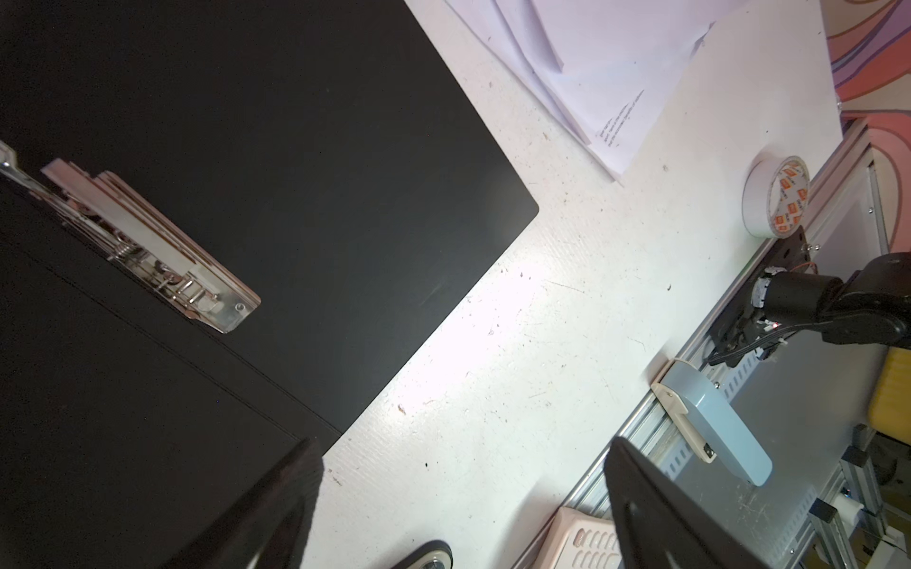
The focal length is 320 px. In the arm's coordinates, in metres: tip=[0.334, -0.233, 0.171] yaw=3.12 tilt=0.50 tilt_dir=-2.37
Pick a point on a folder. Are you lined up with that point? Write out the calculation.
Folder: pixel (321, 148)
Spot straight below the gripper: (379, 327)
Error right in the picture ≈ -0.035 m
Error up in the picture ≈ 0.118 m
Picture right, in the arm's axes = (cos(yaw), sin(yaw)) = (cos(3.12), sin(3.12)) = (-1.000, 0.022)
Picture up, in the arm's axes = (-sin(yaw), cos(yaw)) = (-0.022, -1.000)
Move = error right * picture right + error up * picture up = -0.035 * (-1.000, 0.022) + 0.118 * (-0.022, -1.000) = (0.032, -0.119) m
New position = tip + move = (0.334, -0.233) + (0.032, -0.119) = (0.366, -0.352) m
Distance to move = sqrt(0.032^2 + (-0.119)^2) = 0.123 m
Lined up (within 0.02 m)? 0.123 >= 0.02, so no
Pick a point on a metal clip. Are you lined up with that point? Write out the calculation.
Metal clip: pixel (162, 247)
Spot straight below the gripper: (379, 327)
Error right in the picture ≈ -0.115 m
Error up in the picture ≈ 0.059 m
Picture right, in the arm's axes = (cos(yaw), sin(yaw)) = (cos(3.12), sin(3.12)) = (-1.000, 0.022)
Picture up, in the arm's axes = (-sin(yaw), cos(yaw)) = (-0.022, -1.000)
Move = error right * picture right + error up * picture up = -0.115 * (-1.000, 0.022) + 0.059 * (-0.022, -1.000) = (0.114, -0.062) m
New position = tip + move = (0.334, -0.233) + (0.114, -0.062) = (0.448, -0.295) m
Distance to move = sqrt(0.114^2 + (-0.062)^2) = 0.130 m
Lined up (within 0.02 m)? 0.130 >= 0.02, so no
